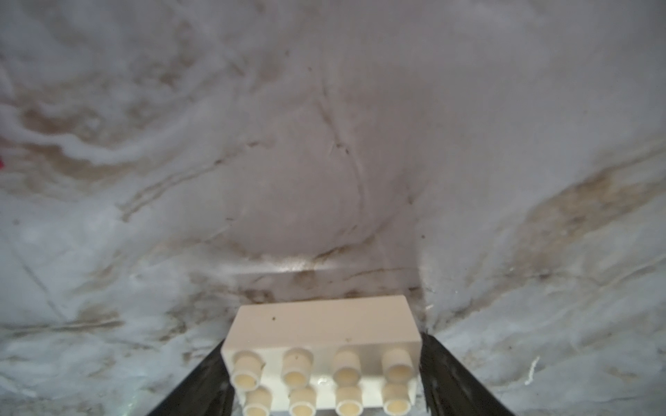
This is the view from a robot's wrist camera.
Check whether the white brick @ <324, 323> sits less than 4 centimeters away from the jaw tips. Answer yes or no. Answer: Yes
